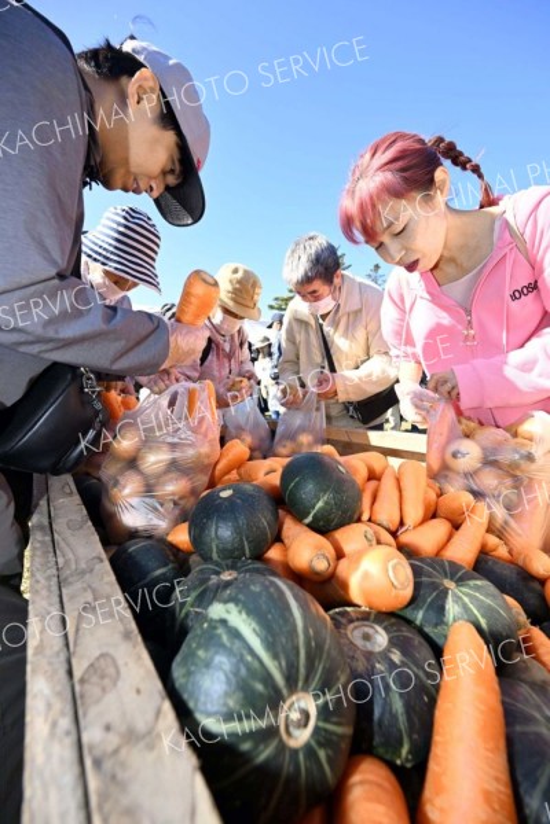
Work out how far the orange carrot near <468, 740> is from the camera's viewpoint. [centimetres]
around 40.3 cm
how far away is the green kabocha squash near <389, 684> from the orange carrot near <468, 740>
[centimetres]
around 8.2 cm
Let me know the depth of the green kabocha squash near <389, 684>. [centimetres]
around 46.7 cm
